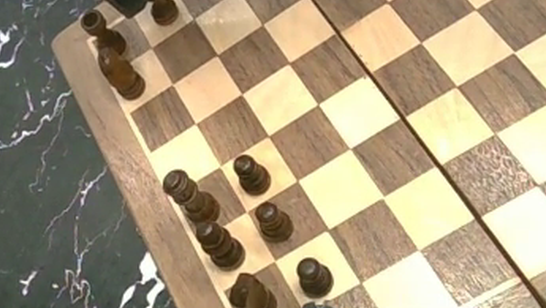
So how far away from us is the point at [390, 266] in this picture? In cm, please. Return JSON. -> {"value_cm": 32.9}
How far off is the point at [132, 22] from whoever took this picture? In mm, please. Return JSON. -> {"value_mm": 422}
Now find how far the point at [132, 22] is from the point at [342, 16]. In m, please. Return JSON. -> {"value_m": 0.125}
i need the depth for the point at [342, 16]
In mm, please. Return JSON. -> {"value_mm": 389}
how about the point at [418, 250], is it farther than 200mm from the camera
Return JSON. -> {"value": true}
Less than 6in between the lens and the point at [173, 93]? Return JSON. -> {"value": false}
